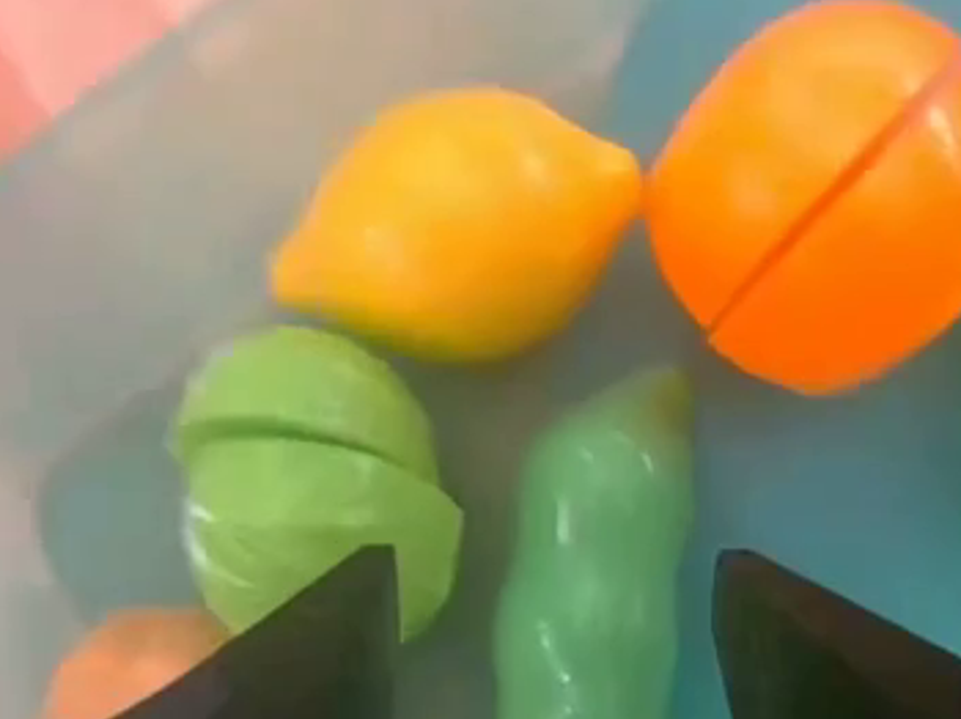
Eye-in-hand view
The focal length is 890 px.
Q1. What vertical direction in the picture is the long green pod from the lemon, up or down?
A1. down

Q2. What horizontal direction, left or right, takes the green half-round to the long green pod in this picture?
A2. right

Q3. In image coordinates, must the green half-round move up or down to reach the long green pod?
A3. down

